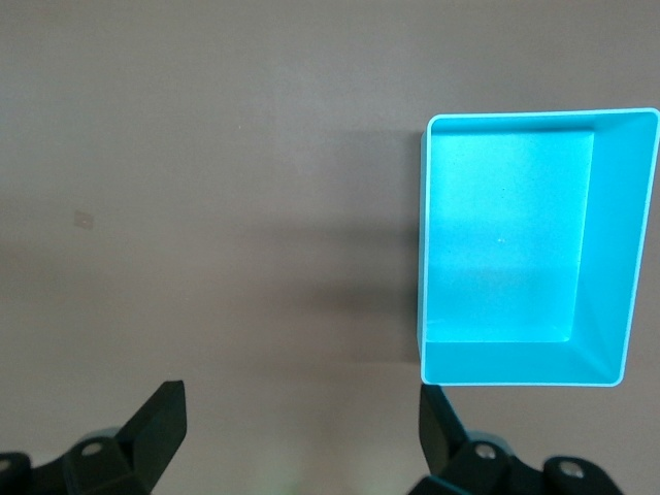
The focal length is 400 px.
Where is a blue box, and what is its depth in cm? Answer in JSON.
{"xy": [537, 198], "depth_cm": 53.4}
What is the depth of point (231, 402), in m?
0.630
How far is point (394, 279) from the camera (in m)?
0.569
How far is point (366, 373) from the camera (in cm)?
60.5
